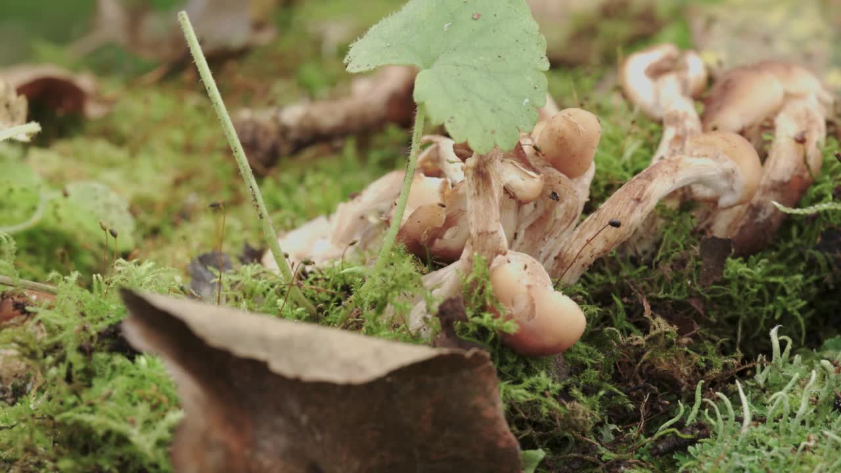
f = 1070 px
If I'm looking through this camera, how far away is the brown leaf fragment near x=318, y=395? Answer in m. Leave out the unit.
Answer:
0.135
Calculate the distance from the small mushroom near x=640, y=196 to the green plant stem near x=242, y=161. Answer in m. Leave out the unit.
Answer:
0.063
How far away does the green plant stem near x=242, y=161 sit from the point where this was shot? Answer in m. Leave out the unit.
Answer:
0.160
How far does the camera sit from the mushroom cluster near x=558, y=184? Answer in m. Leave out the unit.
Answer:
0.167
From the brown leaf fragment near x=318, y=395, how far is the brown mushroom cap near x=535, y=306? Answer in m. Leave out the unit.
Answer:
0.033
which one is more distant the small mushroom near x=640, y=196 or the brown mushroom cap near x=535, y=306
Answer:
small mushroom
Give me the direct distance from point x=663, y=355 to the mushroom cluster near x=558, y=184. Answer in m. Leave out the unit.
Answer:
0.031
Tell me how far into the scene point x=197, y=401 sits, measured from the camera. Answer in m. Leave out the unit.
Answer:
0.131
